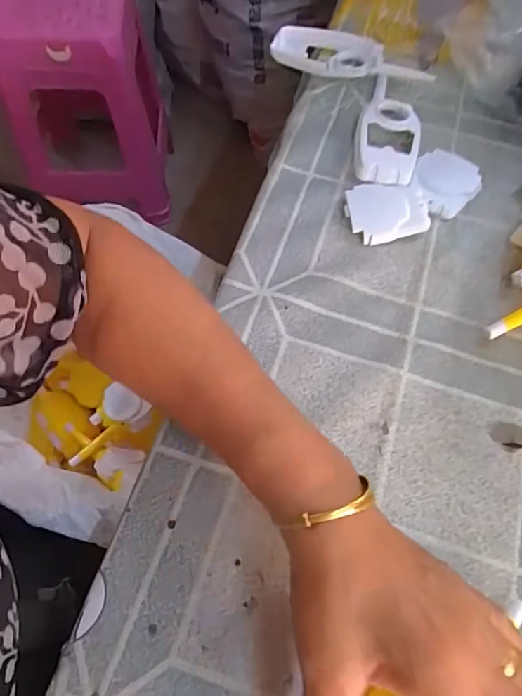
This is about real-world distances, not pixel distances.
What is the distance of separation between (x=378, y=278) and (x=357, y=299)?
0.025 meters

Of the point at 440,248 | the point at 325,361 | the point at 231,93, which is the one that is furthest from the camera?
the point at 231,93

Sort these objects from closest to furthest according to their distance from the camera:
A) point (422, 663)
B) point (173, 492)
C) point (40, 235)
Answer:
point (422, 663)
point (40, 235)
point (173, 492)

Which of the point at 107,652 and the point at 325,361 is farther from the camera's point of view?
the point at 325,361

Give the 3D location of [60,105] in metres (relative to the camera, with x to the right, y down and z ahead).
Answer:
(-0.443, -0.536, 1.063)

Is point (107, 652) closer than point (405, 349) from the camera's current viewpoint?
Yes

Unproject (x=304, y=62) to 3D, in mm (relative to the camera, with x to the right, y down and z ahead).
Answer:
(41, -270, 454)

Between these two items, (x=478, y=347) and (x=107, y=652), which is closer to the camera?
(x=107, y=652)

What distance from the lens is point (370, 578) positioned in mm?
197

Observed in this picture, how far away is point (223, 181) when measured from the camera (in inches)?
44.97

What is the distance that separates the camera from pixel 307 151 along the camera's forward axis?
0.411 metres

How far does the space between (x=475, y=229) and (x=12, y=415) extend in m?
0.597

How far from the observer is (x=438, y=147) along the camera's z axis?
1.369 feet

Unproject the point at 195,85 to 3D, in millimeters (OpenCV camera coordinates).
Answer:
(-190, -763, 1396)

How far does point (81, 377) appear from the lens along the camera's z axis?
31.01 inches

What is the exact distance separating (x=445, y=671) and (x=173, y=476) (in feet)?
0.586

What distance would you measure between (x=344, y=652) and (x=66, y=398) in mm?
529

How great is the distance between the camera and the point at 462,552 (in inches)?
11.14

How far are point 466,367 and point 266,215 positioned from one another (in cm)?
19.4

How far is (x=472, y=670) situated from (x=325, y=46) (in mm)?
511

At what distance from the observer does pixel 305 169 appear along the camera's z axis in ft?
1.347

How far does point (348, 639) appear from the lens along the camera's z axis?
0.192 m

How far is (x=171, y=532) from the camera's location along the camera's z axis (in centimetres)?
28.2
